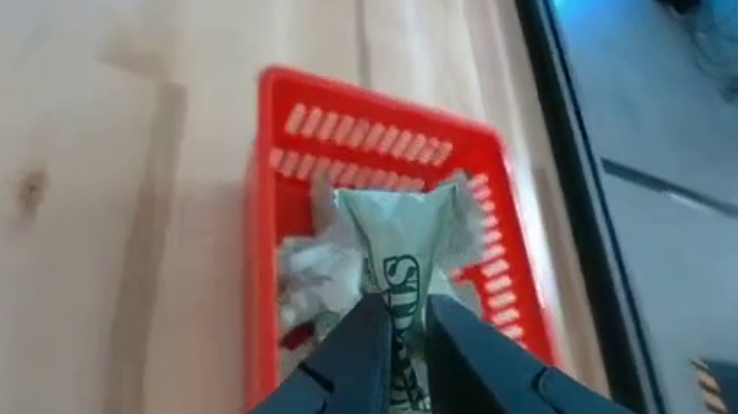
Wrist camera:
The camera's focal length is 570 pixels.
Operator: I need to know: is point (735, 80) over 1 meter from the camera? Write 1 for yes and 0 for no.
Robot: 1
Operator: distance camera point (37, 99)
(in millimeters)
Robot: about 222 millimeters
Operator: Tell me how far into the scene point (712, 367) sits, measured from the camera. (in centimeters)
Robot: about 171 centimeters
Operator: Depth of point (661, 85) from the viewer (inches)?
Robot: about 101 inches
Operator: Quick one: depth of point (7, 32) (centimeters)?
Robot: about 23 centimeters
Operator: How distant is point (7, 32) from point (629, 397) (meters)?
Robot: about 0.33 meters
